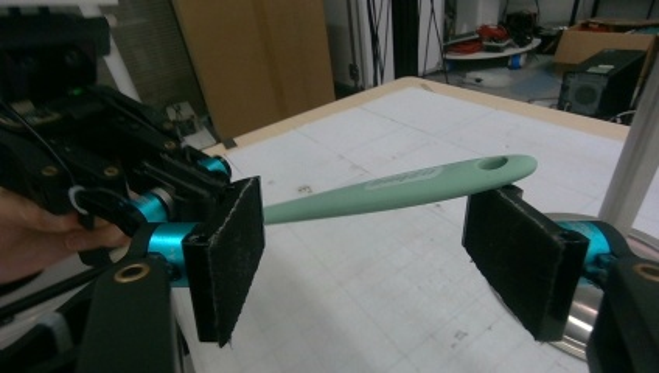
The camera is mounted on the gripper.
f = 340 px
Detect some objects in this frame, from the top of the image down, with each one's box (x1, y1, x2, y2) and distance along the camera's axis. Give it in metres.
- cardboard box: [173, 0, 334, 141]; 1.753 m
- cardboard box: [553, 20, 657, 81]; 2.253 m
- black computer tower: [558, 50, 645, 120]; 1.371 m

